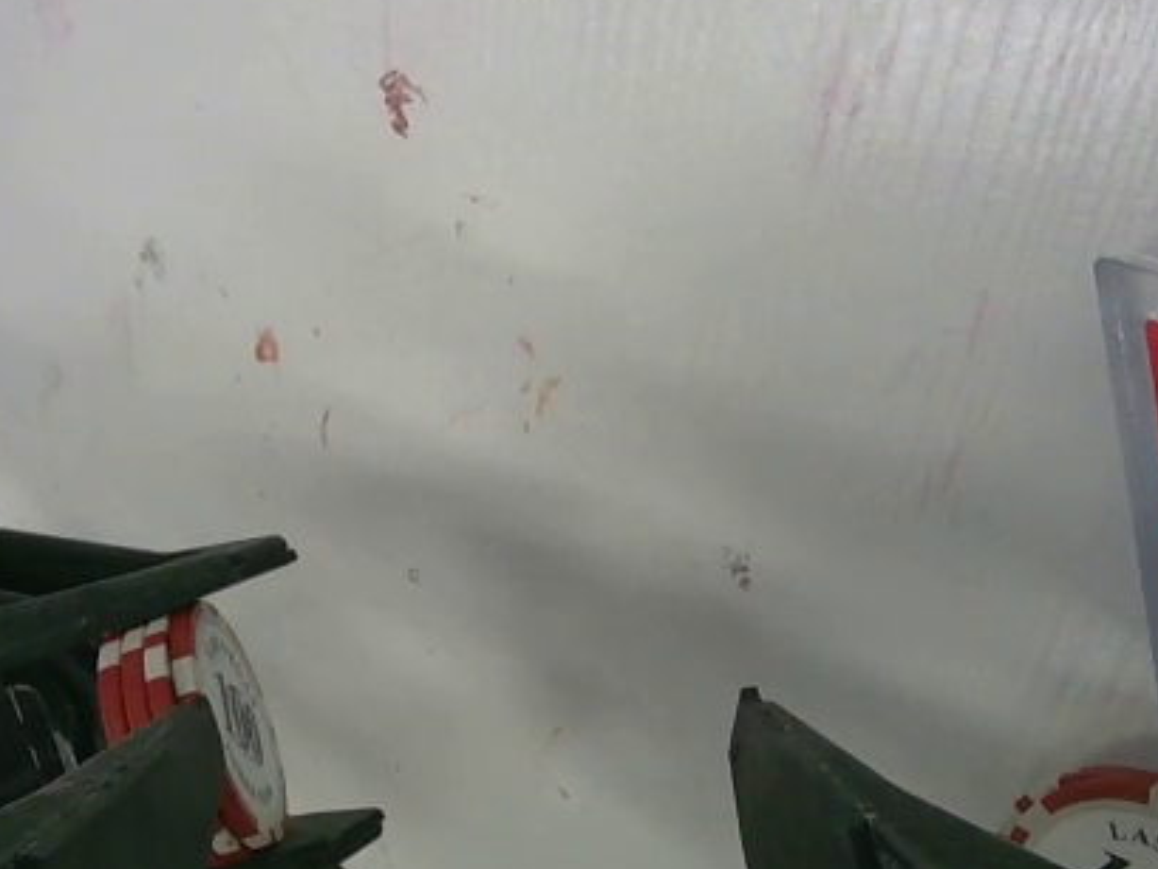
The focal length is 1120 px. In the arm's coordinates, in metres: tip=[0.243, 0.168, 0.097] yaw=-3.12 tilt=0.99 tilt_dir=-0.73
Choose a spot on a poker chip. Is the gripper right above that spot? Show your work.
Poker chip: at (1139, 830)
Where the gripper would land: (825, 597)
Gap right in the picture ≈ 0.062 m
Gap up in the picture ≈ -0.018 m
Picture right, in the arm's axes = (cos(yaw), sin(yaw)) = (cos(-3.12), sin(-3.12)) = (-1.000, -0.022)
Picture up, in the arm's axes = (-sin(yaw), cos(yaw)) = (0.022, -1.000)
Move = gap right · picture right + gap up · picture up = 0.062 · (-1.000, -0.022) + (-0.018) · (0.022, -1.000) = (-0.062, 0.017) m
Target = tip + move = (0.243, 0.168) + (-0.062, 0.017) = (0.181, 0.185) m
Length of the move = √((-0.062)² + 0.017²) = 0.064 m
Lined up (within 0.02 m)? 0.064 ≥ 0.02, so no
